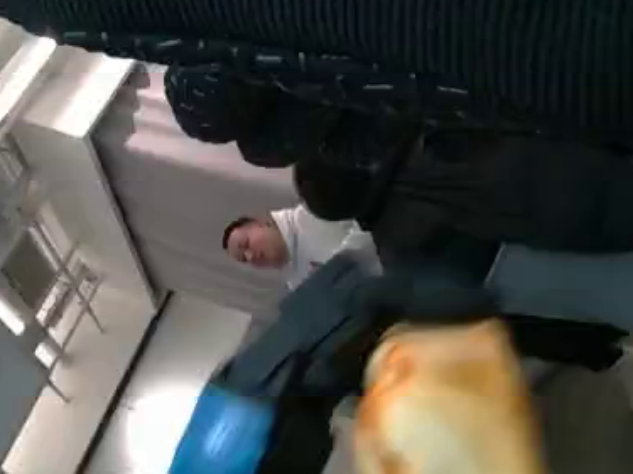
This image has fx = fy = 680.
Depth reading at the roll at pixel <448, 447>? -> 17.3 centimeters.
Is pixel <416, 400> nearer to the camera than pixel <571, 5>, or the other way round? -> Pixel <571, 5>.
please estimate depth for pixel <598, 16> -> 6.2 centimeters.
Who is nearer to the camera, pixel <439, 66> or pixel <191, 473>? -> Pixel <439, 66>.
Tell me the distance from the viewpoint to pixel <443, 437>. -> 17.4 centimeters.
Find the distance between pixel <505, 425> and the camera. -> 17.5 centimeters.
